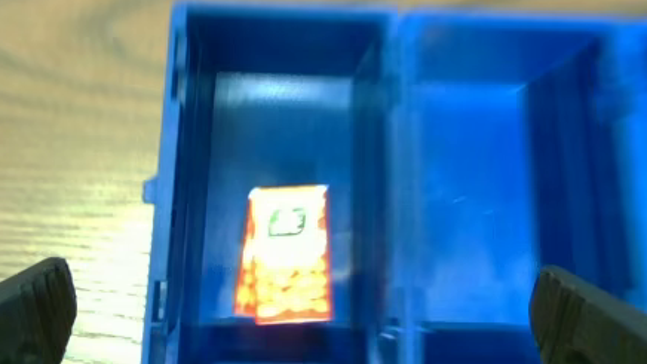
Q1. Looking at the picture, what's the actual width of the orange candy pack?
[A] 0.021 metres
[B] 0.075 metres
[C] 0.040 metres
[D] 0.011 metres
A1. [C]

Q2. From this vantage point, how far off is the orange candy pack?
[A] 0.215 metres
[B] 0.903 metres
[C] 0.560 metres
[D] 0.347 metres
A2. [A]

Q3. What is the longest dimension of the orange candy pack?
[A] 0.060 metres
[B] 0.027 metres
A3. [A]

